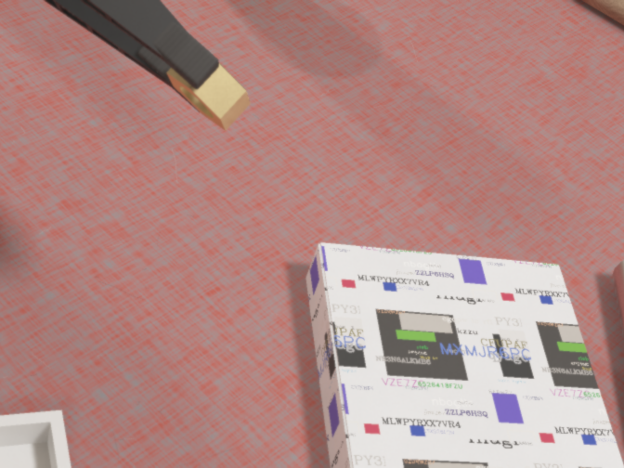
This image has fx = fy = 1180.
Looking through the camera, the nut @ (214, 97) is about 41 cm away.
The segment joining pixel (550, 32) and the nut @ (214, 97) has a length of 43 cm.
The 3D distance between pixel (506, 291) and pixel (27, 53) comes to 29 cm.
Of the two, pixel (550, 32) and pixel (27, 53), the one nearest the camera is pixel (27, 53).
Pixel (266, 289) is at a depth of 57 cm.
